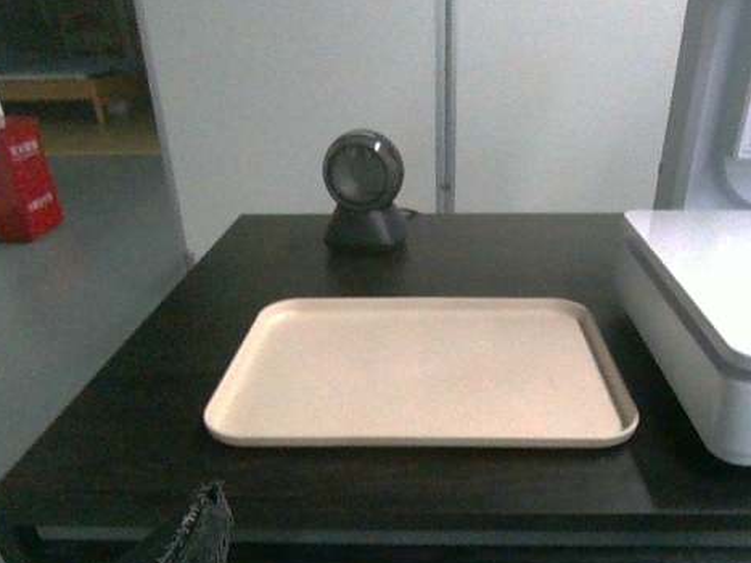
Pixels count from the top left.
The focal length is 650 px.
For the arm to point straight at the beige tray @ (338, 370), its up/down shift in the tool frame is 199 mm down.
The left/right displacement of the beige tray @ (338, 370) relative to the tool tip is 82 mm to the left.
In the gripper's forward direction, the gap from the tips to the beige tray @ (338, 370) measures 375 mm.
